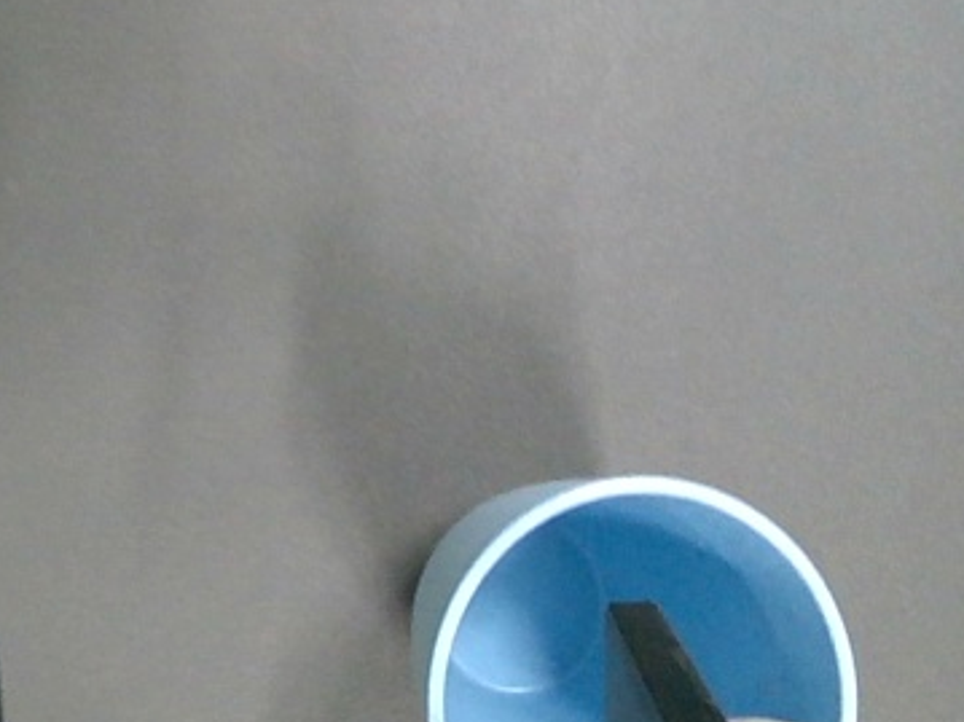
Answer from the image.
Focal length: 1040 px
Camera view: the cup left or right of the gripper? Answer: right
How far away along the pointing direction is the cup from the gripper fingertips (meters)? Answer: 0.121
